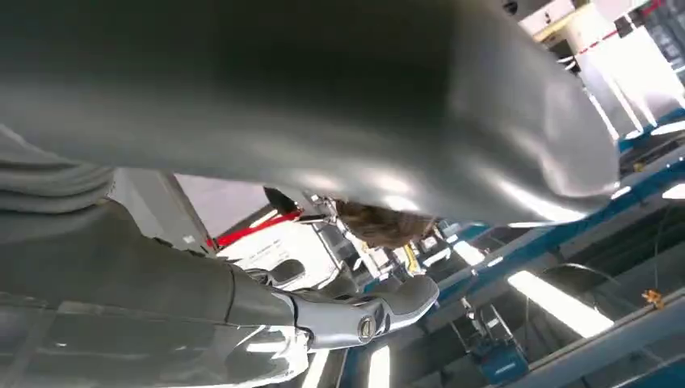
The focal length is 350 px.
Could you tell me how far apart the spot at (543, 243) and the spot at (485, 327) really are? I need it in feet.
That's roughly 7.1 feet.
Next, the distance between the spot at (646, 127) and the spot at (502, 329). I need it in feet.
~14.7 feet
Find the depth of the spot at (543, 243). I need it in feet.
About 12.3 feet.
